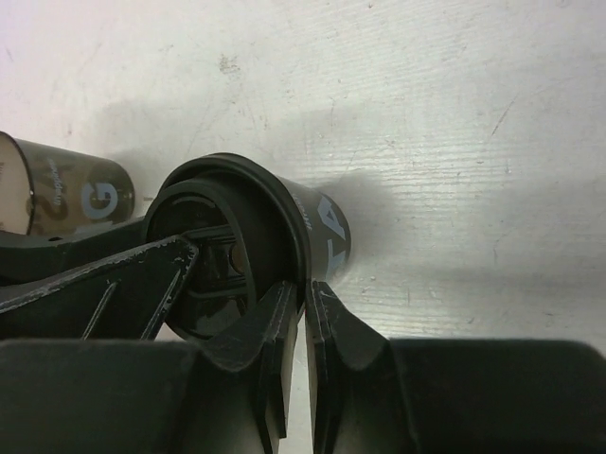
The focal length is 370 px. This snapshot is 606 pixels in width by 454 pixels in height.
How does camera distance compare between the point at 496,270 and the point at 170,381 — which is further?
the point at 496,270

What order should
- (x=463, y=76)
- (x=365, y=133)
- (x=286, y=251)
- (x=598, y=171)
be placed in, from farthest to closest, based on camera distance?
1. (x=365, y=133)
2. (x=463, y=76)
3. (x=598, y=171)
4. (x=286, y=251)

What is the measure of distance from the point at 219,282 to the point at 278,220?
3.8 cm

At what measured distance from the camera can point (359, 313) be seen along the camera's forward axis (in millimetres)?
233

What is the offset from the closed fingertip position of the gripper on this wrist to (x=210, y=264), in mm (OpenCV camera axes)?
(-36, -2, 10)

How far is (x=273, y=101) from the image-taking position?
0.25 metres

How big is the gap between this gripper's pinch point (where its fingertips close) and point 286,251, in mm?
9

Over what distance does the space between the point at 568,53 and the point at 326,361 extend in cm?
19.6

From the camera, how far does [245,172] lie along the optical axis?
0.15 m

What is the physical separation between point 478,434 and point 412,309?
199mm

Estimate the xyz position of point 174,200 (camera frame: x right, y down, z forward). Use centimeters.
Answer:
(-5.3, -1.0, 15.7)

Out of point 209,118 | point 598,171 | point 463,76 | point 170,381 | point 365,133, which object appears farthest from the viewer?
point 209,118

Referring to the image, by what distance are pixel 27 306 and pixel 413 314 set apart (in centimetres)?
18.7

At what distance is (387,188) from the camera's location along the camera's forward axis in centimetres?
22.1

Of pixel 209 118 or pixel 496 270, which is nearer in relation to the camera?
pixel 496 270

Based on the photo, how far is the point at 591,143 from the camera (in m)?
0.18

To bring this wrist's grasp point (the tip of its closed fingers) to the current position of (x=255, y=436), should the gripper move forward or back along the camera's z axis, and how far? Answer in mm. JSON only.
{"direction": "back", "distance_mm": 87}

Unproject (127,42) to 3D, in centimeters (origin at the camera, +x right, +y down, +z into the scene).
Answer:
(-14.7, -15.5, 31.2)

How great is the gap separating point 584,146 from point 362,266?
0.13 meters

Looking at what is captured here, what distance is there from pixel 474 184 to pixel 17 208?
0.28 meters

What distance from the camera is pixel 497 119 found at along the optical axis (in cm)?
19.4

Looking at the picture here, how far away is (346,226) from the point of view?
0.22 metres

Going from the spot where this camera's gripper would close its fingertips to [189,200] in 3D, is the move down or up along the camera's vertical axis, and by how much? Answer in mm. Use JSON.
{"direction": "up", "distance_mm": 29}

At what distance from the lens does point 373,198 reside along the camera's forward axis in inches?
8.86

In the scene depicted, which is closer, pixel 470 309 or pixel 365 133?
pixel 470 309

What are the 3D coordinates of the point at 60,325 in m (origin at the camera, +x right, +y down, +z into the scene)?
(-0.094, 0.039, 0.145)

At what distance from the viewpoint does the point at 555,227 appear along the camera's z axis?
0.604 feet
